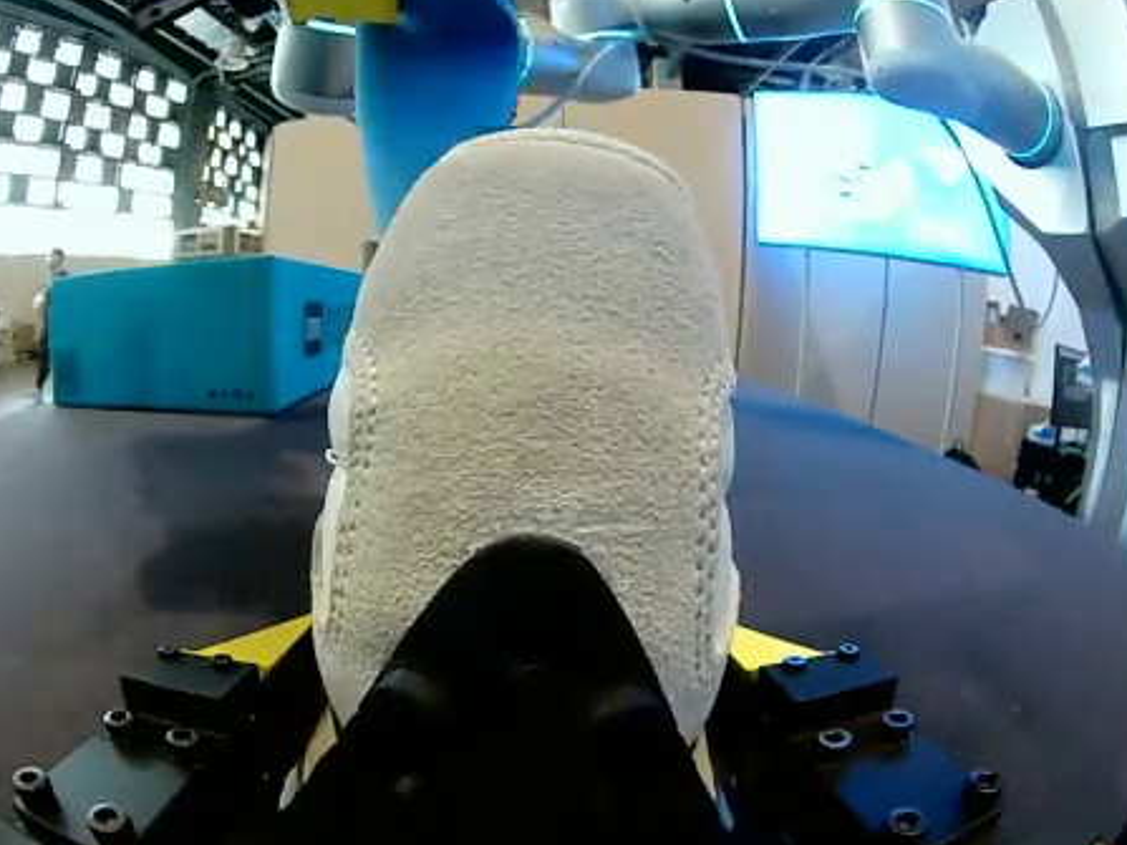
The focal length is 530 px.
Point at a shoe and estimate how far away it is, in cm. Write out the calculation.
Position in the image: (535, 382)
Edges: (328, 418), (731, 441)
Span in pixels = √((731 - 328)² + (441 - 418)²) = 404 px
Physical span ≈ 6.9 cm
Depth = focal length × physical span / span in pixels = 530 × 6.9 / 404 = 9.1 cm
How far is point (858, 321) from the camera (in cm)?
208.0
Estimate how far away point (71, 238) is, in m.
3.924
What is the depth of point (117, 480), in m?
0.257
